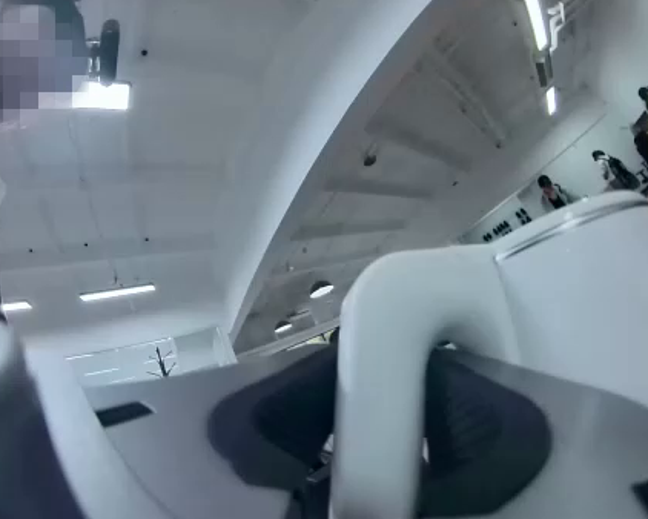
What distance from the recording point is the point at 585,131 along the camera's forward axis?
2.814 meters

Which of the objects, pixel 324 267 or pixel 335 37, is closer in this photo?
pixel 335 37

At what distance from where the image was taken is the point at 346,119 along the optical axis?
1.322 metres

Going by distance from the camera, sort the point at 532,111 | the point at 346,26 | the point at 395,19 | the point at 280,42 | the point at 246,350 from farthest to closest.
the point at 246,350
the point at 532,111
the point at 280,42
the point at 346,26
the point at 395,19

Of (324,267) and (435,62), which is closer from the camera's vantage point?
(435,62)

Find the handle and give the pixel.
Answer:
(375, 436)

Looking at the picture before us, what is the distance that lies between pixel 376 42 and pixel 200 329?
5468 mm

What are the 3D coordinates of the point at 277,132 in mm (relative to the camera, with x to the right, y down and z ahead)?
(-511, -1224, 2119)

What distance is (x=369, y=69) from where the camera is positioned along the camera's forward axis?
1.067 metres

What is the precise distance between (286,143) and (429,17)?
1.506m

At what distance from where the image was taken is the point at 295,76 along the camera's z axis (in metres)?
1.791

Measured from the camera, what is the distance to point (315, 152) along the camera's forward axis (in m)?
1.574

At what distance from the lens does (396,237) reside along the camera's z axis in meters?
8.315

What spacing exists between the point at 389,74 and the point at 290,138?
1.037 meters

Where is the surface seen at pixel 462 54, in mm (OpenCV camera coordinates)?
(1875, -3033, 2173)

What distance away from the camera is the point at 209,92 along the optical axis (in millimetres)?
2178

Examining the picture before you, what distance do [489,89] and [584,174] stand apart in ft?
12.123

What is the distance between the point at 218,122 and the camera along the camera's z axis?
255.8cm
